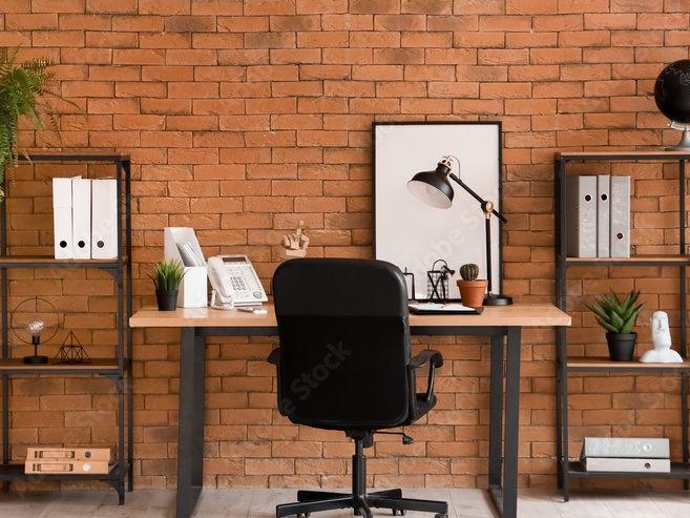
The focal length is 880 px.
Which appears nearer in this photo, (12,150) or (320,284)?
(320,284)

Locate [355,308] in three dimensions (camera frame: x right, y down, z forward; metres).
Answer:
(0.04, 0.18, 3.26)

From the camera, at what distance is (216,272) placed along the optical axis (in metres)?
3.93

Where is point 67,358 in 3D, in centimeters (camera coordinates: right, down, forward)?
(-135, 49, 426)

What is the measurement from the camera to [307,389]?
3414 millimetres

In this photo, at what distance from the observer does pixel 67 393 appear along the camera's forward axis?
4.28 metres

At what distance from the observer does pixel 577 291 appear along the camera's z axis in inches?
169

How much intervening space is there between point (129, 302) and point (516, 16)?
91.5 inches

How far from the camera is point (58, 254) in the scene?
394cm

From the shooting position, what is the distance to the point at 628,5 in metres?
4.22

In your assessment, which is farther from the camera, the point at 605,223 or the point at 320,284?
the point at 605,223

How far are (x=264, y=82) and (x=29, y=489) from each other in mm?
2272

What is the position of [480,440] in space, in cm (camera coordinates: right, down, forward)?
(67, 89, 430)

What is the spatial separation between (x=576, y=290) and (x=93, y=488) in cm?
255

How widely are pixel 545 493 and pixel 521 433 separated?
1.00ft

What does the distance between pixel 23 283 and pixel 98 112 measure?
906mm

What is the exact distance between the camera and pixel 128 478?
13.9 feet

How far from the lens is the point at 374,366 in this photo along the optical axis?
3347 millimetres

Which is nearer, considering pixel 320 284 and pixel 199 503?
pixel 320 284

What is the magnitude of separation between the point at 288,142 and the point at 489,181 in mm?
993

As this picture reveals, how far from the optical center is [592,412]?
4.31m
